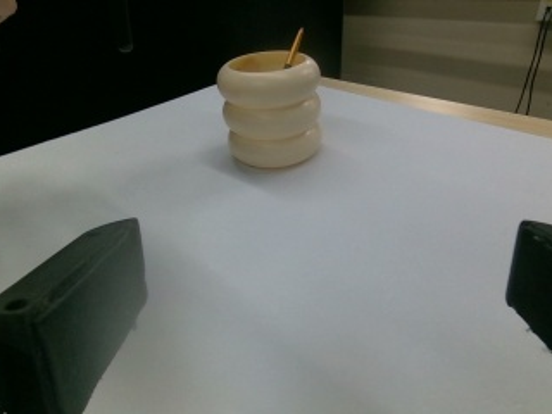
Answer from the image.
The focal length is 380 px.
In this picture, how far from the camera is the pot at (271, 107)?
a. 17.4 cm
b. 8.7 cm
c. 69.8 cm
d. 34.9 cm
d
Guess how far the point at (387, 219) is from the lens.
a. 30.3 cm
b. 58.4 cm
a
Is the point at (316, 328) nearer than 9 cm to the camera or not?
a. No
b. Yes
a
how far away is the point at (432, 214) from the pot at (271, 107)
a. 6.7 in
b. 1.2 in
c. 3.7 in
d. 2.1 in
a
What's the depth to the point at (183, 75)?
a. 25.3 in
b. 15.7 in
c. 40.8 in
c
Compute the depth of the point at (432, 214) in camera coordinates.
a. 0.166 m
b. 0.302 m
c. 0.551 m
b
